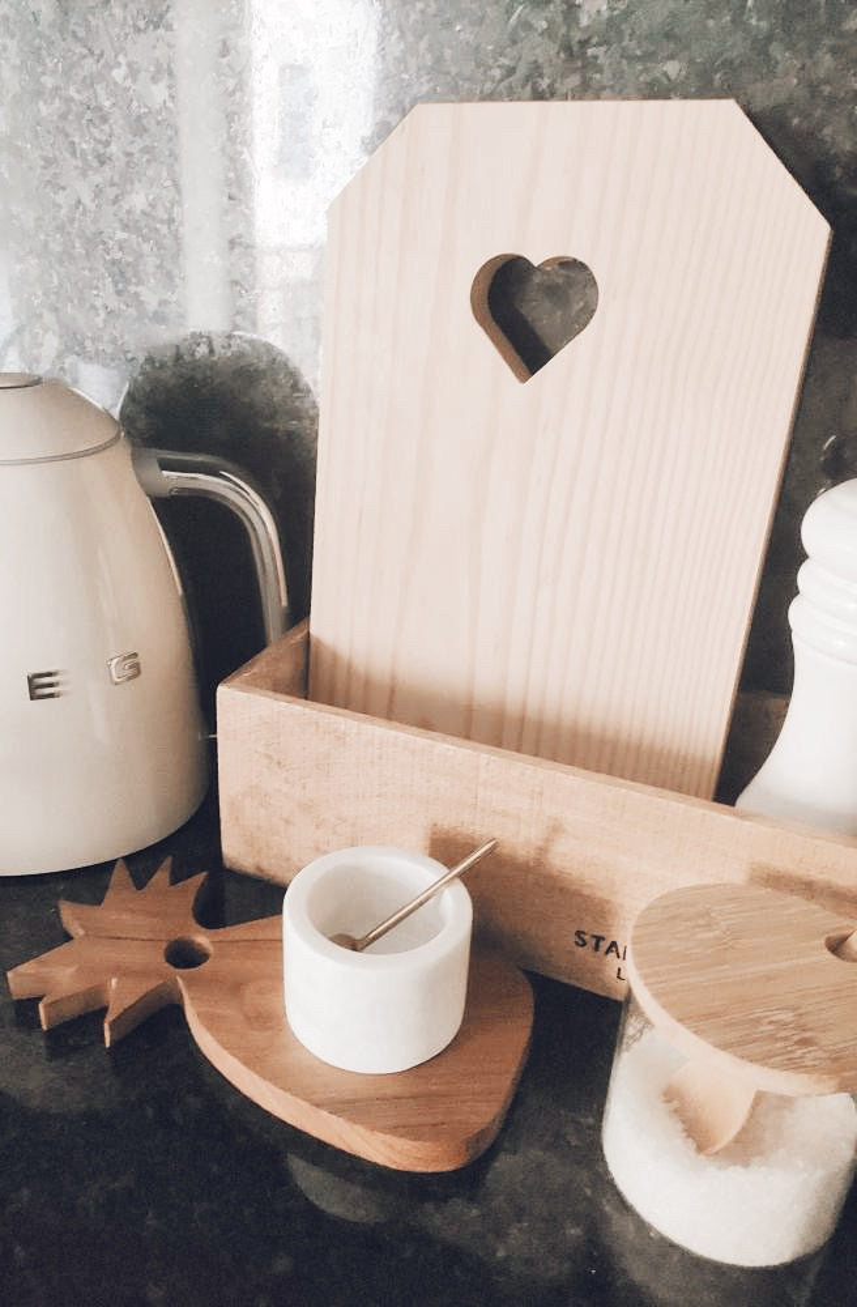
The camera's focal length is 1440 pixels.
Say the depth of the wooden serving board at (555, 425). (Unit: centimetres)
About 59.3 centimetres
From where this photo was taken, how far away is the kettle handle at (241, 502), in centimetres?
About 65.7 centimetres
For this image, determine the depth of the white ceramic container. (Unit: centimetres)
About 50.7 centimetres
